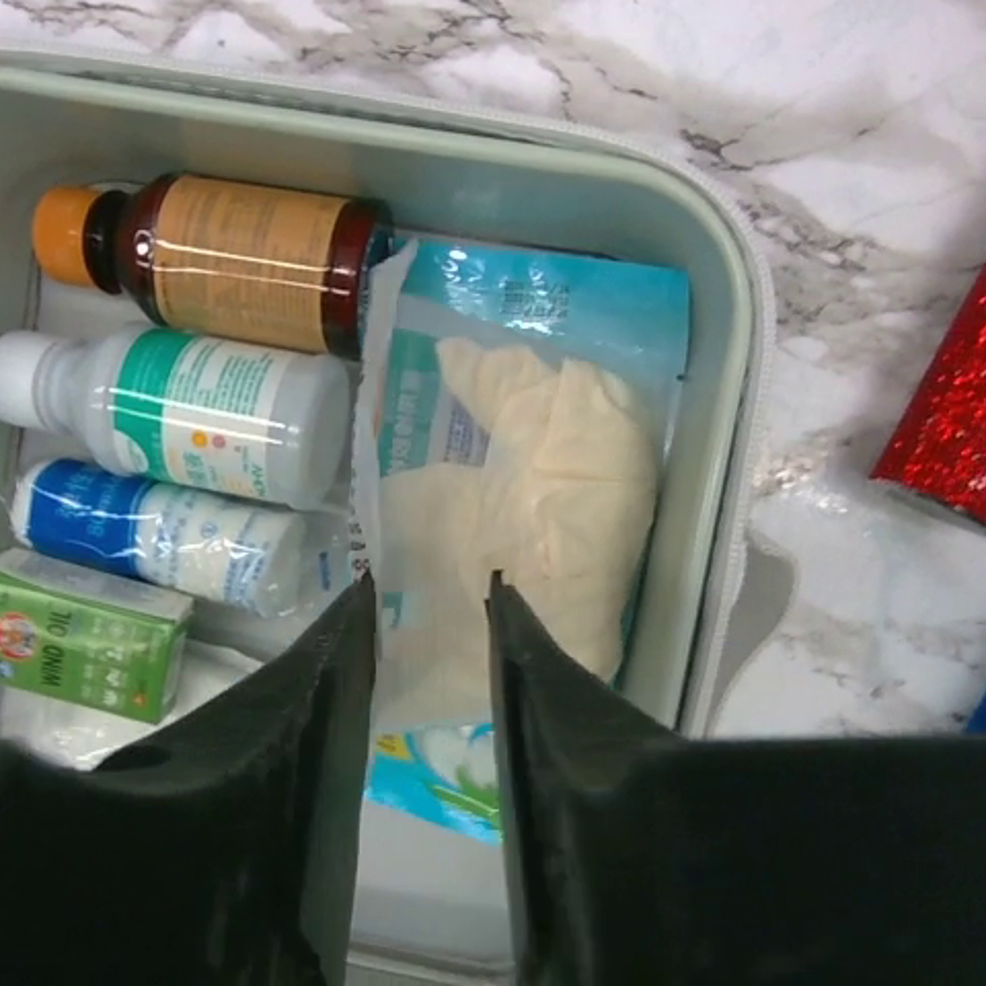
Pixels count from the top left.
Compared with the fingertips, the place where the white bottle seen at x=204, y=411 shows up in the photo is higher.
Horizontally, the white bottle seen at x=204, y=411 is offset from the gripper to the left.
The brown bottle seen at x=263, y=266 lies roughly 11.4 cm from the fingertips.
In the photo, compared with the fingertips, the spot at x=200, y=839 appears lower.
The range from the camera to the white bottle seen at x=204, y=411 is 21.6 cm.
